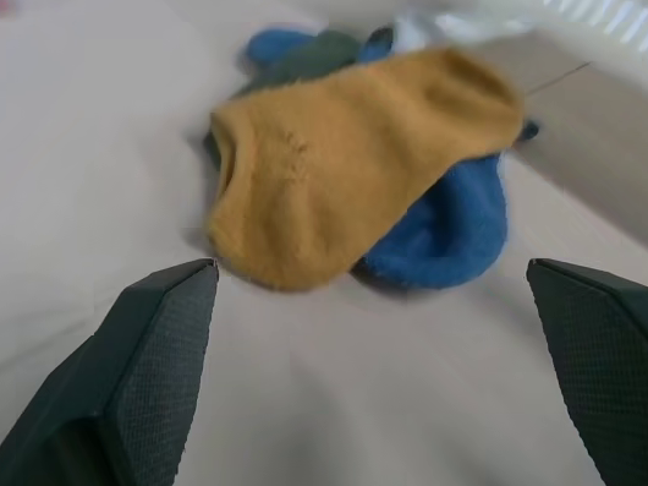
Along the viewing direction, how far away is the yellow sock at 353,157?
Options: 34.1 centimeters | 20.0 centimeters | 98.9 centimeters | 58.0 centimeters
20.0 centimeters
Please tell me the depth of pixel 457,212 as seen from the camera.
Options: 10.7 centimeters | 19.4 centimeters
19.4 centimeters
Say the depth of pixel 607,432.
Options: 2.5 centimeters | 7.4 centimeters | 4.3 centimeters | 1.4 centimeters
7.4 centimeters
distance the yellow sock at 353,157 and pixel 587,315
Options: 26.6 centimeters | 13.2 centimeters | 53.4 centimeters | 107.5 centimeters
13.2 centimeters
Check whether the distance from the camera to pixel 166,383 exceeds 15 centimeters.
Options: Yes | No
No
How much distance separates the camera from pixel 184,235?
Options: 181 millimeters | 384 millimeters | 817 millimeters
181 millimeters
